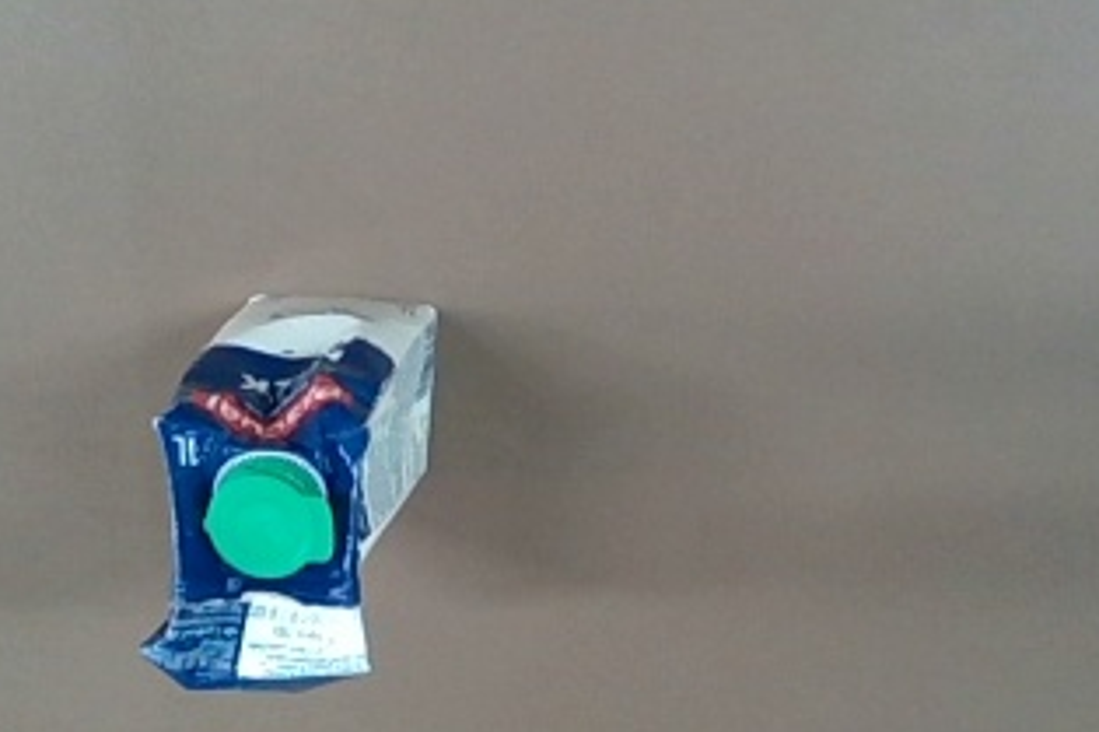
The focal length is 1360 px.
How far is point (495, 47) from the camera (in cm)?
52.1
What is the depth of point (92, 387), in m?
0.551
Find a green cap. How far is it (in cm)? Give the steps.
Location: (267, 520)
Edge pixels: (249, 457), (289, 577)
Apparent size = sqrt((289 - 249)^2 + (577 - 457)^2) = 126 px
Real size ≈ 3.4 cm
Distance from the camera = focal length * real size / apparent size = 1360 * 3.4 / 126 = 36.7 cm
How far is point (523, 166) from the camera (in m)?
0.532
